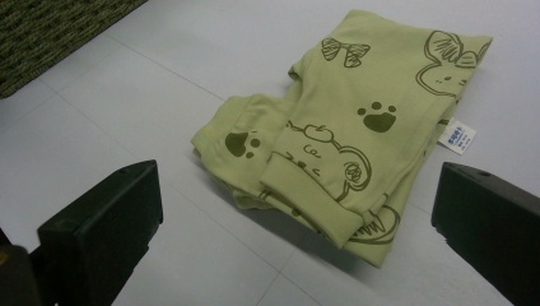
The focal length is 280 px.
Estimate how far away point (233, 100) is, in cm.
23.2
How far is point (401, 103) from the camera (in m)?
0.210
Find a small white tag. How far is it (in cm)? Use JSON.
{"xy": [457, 138], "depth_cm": 21.7}
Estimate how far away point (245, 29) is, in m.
0.319
